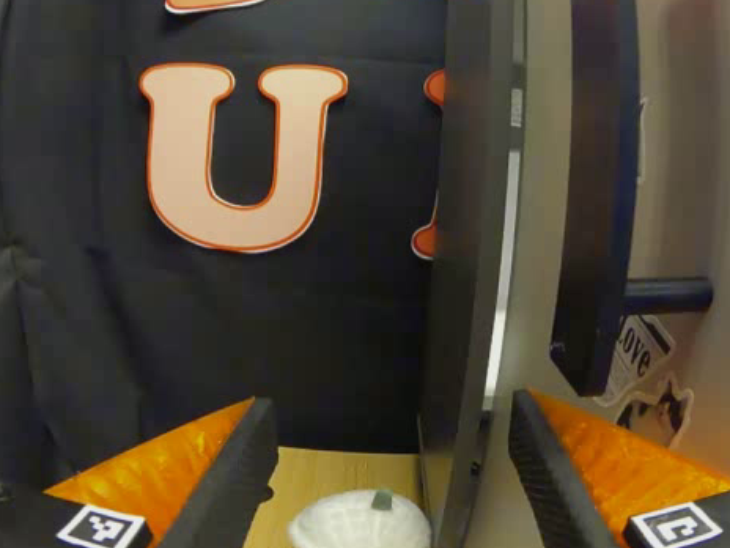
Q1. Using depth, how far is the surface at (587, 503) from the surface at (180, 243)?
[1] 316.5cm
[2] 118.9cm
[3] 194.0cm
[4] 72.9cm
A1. [4]

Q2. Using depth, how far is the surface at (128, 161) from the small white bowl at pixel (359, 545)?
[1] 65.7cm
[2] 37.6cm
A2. [1]

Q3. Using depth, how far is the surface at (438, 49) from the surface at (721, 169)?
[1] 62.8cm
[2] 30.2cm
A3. [1]

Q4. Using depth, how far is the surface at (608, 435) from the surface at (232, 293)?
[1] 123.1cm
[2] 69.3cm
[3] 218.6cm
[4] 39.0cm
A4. [2]

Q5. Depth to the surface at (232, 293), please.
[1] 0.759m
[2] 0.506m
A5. [1]

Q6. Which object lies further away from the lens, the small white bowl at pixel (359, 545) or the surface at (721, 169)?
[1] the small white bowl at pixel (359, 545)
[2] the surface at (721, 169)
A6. [1]

